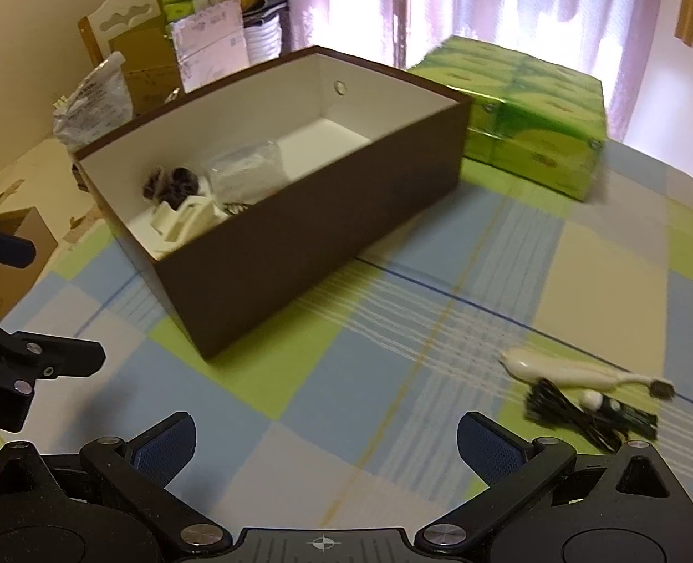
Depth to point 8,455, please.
0.060 meters
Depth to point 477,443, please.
0.109 meters
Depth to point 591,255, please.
0.392 meters
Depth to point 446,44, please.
0.552 meters
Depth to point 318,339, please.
0.330 meters
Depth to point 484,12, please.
1.170 meters
